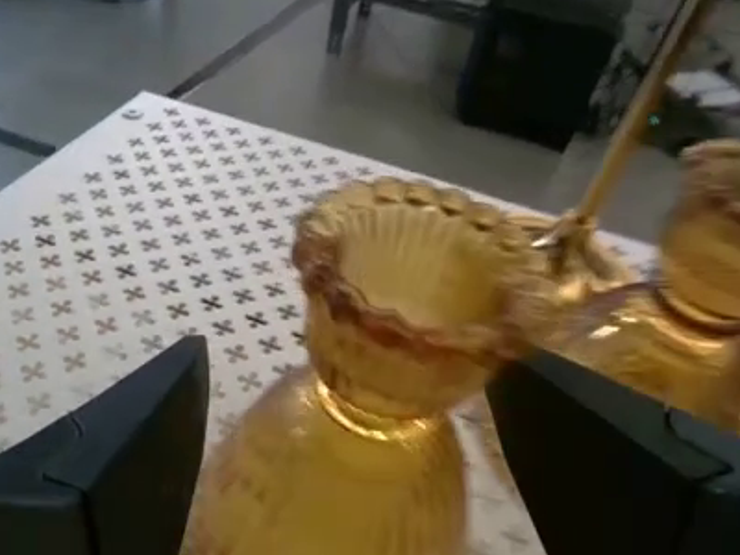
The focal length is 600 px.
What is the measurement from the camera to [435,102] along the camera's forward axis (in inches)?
103.58

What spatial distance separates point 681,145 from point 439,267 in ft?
9.97

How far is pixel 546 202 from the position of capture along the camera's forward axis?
2.21 m

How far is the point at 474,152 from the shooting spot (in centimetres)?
237.9

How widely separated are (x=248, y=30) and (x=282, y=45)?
0.21 metres

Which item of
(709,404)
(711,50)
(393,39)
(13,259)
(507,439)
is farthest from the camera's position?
(711,50)

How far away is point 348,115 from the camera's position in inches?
94.41

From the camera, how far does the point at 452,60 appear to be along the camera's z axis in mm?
3000

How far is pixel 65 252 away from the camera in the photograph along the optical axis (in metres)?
0.20

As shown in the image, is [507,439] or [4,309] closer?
[507,439]

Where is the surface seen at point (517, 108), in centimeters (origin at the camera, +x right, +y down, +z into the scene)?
(57.8, -67.6, 245.6)

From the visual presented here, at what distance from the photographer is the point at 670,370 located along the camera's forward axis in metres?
0.15

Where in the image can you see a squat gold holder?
(391, 335)

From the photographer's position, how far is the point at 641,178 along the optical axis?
2.50m

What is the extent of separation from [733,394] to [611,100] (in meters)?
2.97

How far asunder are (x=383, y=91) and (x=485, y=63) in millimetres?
452

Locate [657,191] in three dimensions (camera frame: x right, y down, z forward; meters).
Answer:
(1.105, -0.335, 2.446)

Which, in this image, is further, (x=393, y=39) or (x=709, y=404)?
(x=393, y=39)
